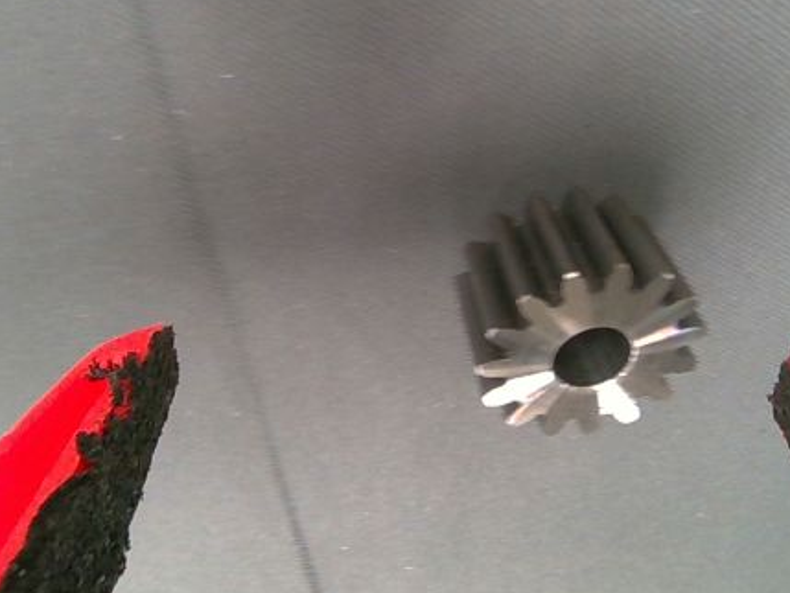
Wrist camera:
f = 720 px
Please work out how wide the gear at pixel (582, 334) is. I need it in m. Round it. 0.04 meters or so.
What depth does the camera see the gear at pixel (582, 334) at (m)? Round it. 0.14 meters.
